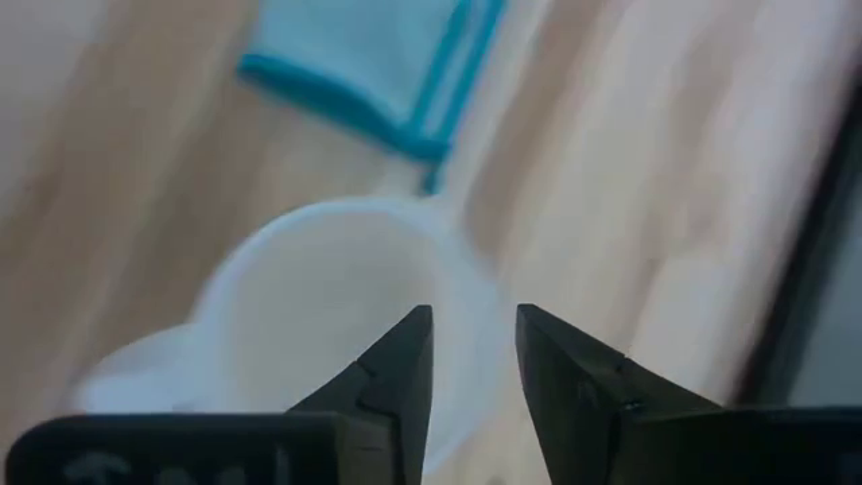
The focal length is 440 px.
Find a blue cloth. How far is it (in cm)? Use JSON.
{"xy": [372, 59], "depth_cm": 18.3}
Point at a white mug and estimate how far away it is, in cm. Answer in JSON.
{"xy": [354, 260], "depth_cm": 20.0}
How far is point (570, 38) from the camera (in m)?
0.233
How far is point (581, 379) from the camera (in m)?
0.068
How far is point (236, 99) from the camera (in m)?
0.190
